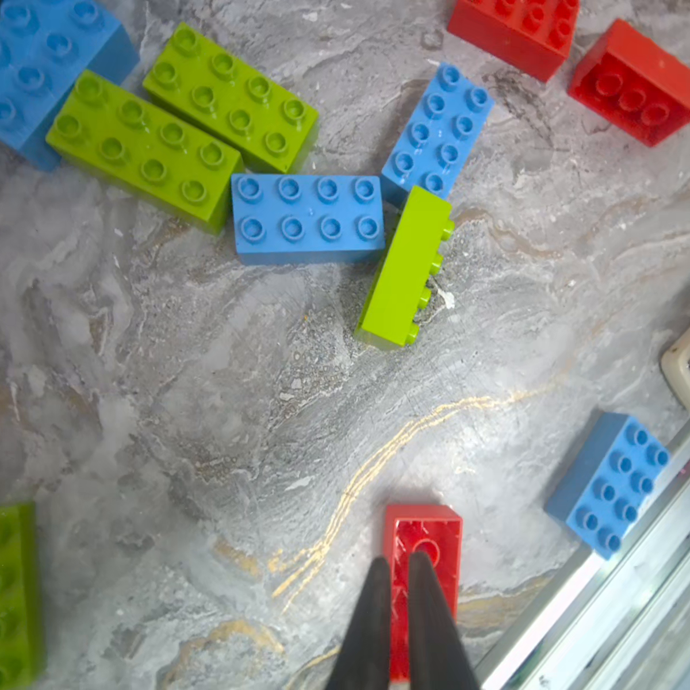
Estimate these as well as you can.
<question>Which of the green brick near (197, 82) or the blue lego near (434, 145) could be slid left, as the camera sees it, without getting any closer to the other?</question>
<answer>the green brick</answer>
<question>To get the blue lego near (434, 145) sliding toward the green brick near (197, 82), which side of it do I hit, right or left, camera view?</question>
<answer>right</answer>
